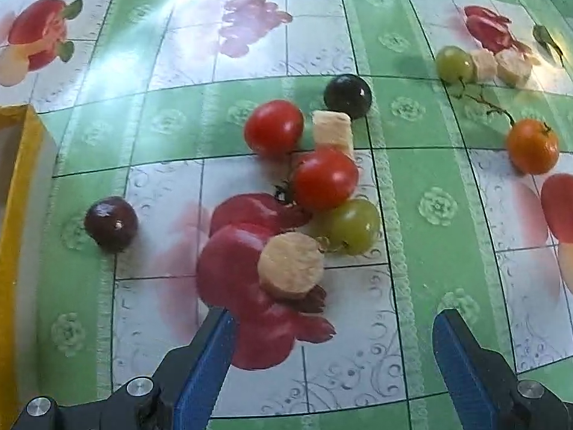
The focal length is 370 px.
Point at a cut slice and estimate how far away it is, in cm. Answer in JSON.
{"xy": [291, 265], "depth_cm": 16.6}
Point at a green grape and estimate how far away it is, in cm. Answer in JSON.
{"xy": [351, 226], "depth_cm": 17.1}
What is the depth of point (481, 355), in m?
0.088
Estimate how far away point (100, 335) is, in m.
0.155
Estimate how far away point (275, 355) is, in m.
0.162
